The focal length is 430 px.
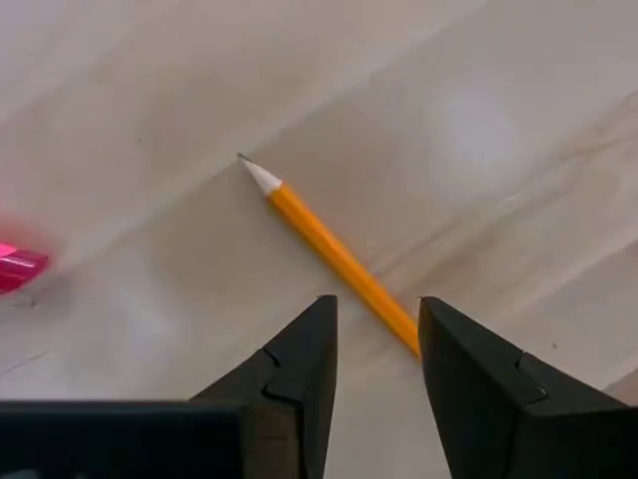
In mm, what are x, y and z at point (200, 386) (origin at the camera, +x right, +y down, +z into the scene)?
(-38, 48, 142)

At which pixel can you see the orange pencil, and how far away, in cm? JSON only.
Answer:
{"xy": [332, 253], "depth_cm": 13.3}

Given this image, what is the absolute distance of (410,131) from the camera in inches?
5.07

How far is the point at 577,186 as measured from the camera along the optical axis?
5.24 inches

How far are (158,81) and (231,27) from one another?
2.6 centimetres

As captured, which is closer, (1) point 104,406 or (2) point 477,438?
(1) point 104,406

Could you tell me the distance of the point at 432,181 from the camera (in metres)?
0.132

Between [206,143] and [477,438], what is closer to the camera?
[477,438]

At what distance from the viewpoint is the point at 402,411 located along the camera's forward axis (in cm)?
14.6

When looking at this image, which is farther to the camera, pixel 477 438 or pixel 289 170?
pixel 289 170

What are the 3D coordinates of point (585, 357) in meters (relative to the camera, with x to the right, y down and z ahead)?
(0.093, 0.041, 0.144)

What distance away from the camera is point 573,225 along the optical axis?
13.5 cm

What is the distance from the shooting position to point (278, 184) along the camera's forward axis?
130mm

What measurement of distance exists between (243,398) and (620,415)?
4.5 cm

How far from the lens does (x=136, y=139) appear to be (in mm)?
127

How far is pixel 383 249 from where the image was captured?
0.135 meters

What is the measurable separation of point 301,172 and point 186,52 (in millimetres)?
46

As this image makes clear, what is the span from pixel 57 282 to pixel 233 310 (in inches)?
2.09
